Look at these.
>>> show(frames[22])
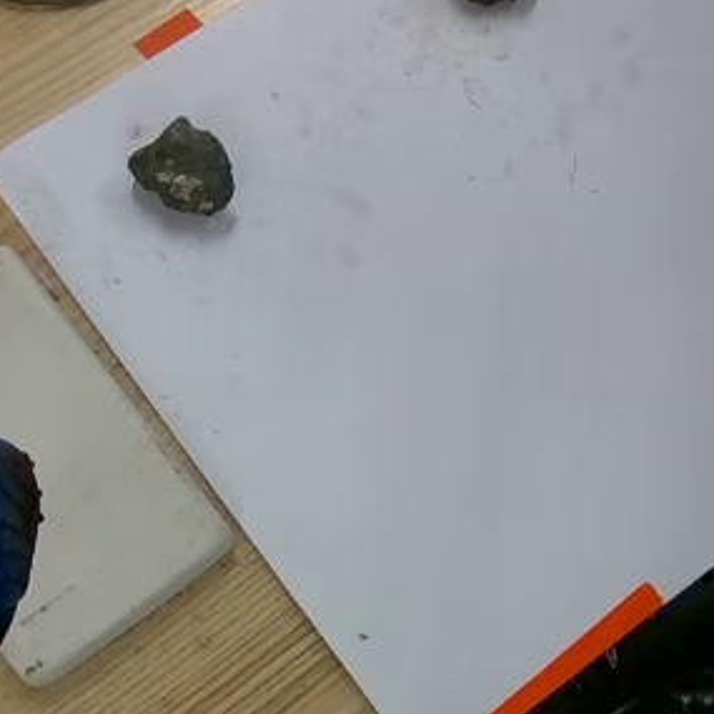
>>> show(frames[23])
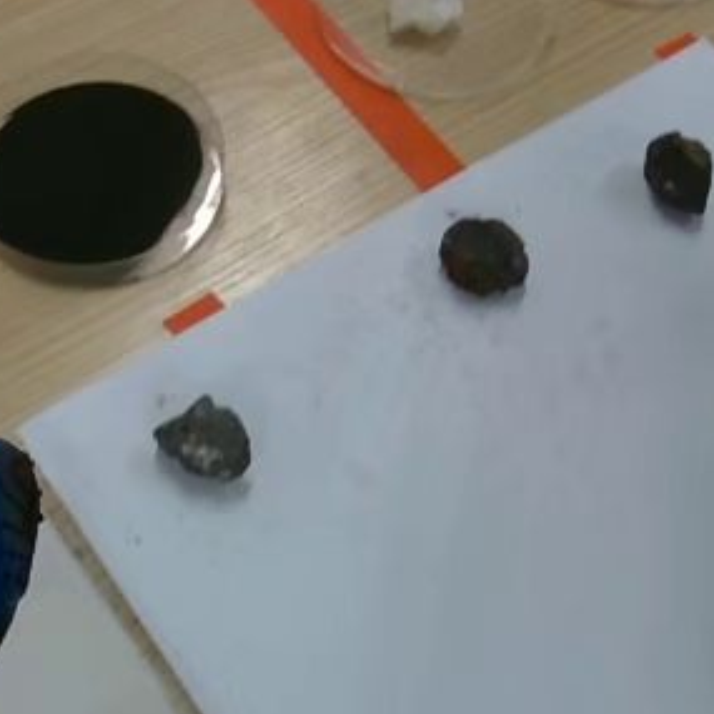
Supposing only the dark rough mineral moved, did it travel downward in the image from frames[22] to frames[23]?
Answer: yes
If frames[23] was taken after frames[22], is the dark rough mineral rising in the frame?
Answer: no
